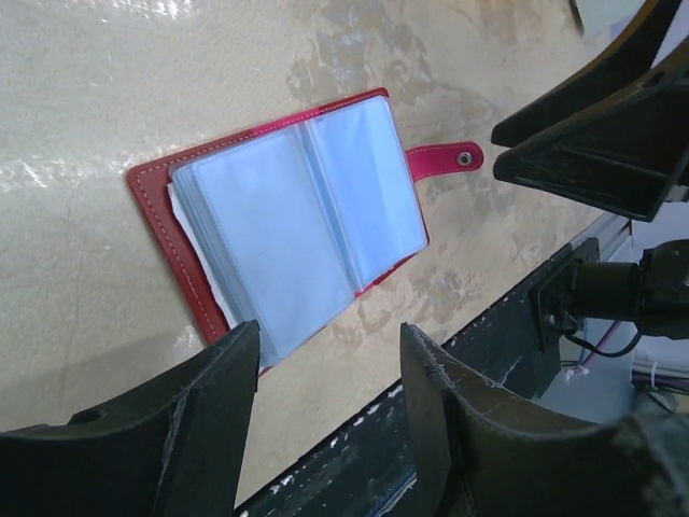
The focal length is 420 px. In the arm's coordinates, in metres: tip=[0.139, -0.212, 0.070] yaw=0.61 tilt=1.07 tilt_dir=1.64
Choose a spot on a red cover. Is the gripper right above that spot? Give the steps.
Red cover: at (429, 161)
Going straight down, the gripper lands at: (257, 319)
Error right in the picture: about 0.123 m
Error up in the picture: about 0.090 m
Picture right, in the arm's axes = (cos(yaw), sin(yaw)) = (cos(0.61), sin(0.61)) = (0.820, 0.573)
Picture up, in the arm's axes = (-sin(yaw), cos(yaw)) = (-0.573, 0.820)
Move = error right * picture right + error up * picture up = 0.123 * (0.820, 0.573) + 0.090 * (-0.573, 0.820) = (0.049, 0.144) m
Goal = tip + move = (0.139, -0.212) + (0.049, 0.144) = (0.188, -0.068) m
Distance to move = sqrt(0.049^2 + 0.144^2) = 0.152 m
Lined up (within 0.02 m)? 0.152 >= 0.02, so no
